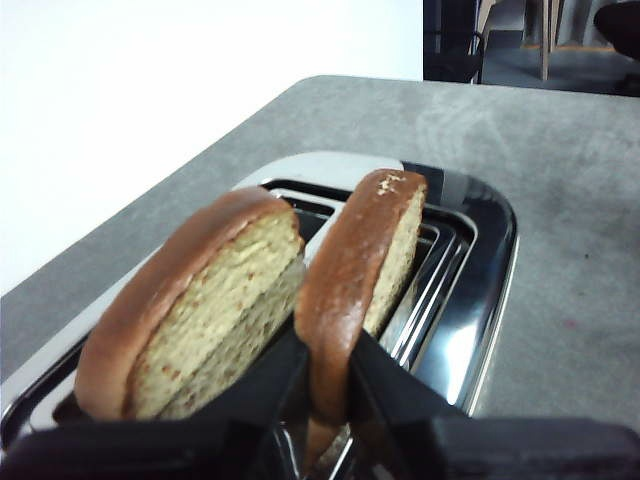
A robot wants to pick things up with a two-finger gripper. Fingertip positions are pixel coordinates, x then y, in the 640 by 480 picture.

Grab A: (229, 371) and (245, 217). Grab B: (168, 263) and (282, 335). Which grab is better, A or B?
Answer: B

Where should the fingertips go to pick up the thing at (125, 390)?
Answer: [[36, 378], [277, 356]]

